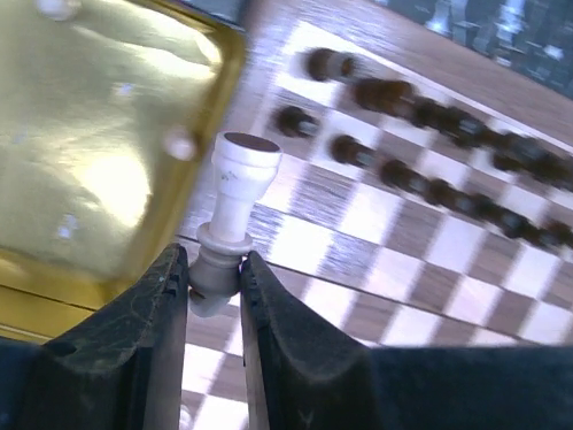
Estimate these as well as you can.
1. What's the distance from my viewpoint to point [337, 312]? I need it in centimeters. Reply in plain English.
In this image, the depth of point [337, 312] is roughly 29.7 centimeters.
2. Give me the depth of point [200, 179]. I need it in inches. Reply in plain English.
In camera coordinates, point [200, 179] has a depth of 9.7 inches.
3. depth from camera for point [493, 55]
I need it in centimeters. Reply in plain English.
Relative to the camera, point [493, 55] sits at a depth of 30.4 centimeters.
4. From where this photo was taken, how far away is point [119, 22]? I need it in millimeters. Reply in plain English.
The camera sees point [119, 22] at a depth of 230 millimeters.
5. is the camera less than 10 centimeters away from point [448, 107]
No
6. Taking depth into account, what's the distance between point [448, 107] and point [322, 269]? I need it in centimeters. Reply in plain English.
Point [448, 107] and point [322, 269] are 10.7 centimeters apart.
